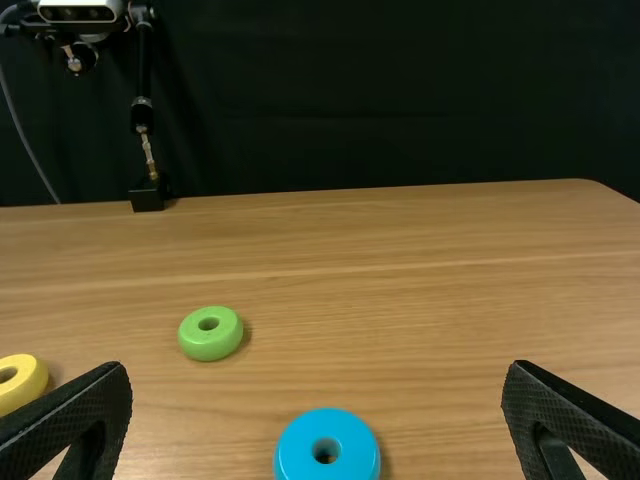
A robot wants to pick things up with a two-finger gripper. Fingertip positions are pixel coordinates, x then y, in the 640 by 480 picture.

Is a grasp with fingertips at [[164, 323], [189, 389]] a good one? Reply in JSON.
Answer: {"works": false, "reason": "slips"}

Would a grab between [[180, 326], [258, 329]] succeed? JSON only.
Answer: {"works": true}

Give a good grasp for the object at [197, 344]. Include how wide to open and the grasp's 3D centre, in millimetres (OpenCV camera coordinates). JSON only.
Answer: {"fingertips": [[168, 351], [255, 327]], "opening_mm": 74, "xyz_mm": [-86, 83, 331]}

